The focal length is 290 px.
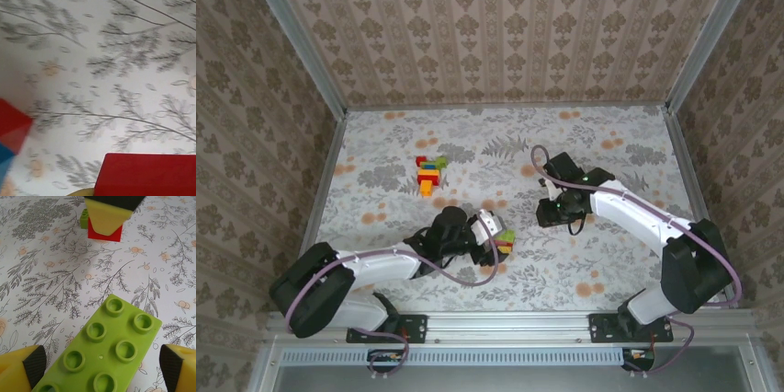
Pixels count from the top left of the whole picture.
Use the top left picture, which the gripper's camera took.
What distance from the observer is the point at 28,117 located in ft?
0.707

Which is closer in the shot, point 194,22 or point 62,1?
point 194,22

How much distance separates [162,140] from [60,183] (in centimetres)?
8.4

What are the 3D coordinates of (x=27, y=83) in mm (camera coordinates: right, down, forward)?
(-47, -10, 210)

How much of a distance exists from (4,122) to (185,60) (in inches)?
4.83

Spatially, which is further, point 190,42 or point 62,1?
point 62,1

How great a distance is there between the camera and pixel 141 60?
175 mm

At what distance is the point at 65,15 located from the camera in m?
0.188

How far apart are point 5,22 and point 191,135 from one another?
14.3cm

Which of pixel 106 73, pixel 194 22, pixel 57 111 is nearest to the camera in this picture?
pixel 194 22

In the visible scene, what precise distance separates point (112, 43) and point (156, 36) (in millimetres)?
28

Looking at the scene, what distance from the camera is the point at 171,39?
165 mm

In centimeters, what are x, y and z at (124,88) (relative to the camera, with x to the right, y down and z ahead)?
(1.7, -0.6, 18.3)

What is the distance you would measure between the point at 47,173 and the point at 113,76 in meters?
0.090

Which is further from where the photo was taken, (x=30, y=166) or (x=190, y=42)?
(x=30, y=166)

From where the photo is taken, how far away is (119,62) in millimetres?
181

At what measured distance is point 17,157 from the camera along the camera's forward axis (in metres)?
0.228

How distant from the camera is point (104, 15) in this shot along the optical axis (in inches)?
7.01

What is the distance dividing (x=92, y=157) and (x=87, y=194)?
115 mm

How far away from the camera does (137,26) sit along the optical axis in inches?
6.75

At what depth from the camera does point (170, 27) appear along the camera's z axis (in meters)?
0.164

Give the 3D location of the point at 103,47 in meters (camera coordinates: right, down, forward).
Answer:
(0.004, -0.031, 0.183)

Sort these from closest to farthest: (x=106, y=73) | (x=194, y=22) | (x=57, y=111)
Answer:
(x=194, y=22) → (x=106, y=73) → (x=57, y=111)
